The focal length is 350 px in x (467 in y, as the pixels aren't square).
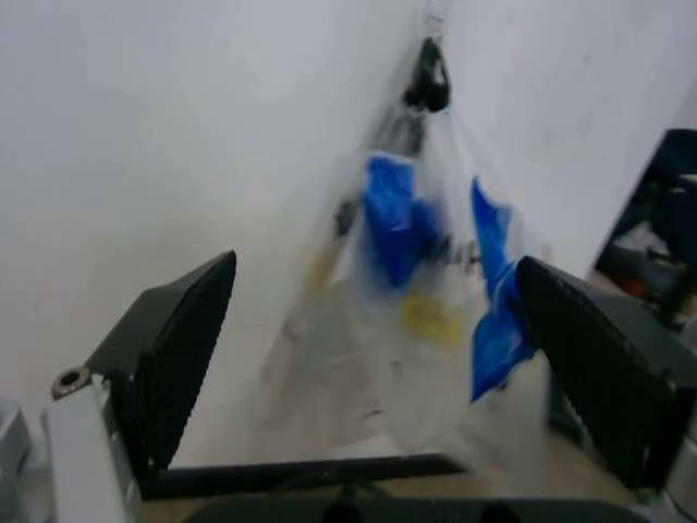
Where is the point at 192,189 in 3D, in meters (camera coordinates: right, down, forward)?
(-0.180, -0.067, 0.413)

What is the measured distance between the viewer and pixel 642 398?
0.077m

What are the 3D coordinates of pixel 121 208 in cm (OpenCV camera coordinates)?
(-25.3, -4.8, 39.7)

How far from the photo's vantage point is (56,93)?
337 mm

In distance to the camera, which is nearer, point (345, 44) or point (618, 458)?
point (618, 458)

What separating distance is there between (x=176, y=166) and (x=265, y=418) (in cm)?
34.8

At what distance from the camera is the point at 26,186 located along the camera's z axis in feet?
1.182

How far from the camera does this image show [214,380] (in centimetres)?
53.3

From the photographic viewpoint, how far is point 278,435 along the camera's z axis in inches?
24.67

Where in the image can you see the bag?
[426, 274]

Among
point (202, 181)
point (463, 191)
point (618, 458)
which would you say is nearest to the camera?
point (618, 458)

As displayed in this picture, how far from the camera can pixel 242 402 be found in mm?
568

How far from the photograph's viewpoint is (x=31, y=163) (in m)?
0.354

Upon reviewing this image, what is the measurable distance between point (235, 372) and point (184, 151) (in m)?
0.261

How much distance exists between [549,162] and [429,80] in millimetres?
280

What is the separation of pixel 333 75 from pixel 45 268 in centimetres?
36.6

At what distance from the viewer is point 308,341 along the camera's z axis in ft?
1.620

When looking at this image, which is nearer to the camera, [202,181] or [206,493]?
[202,181]
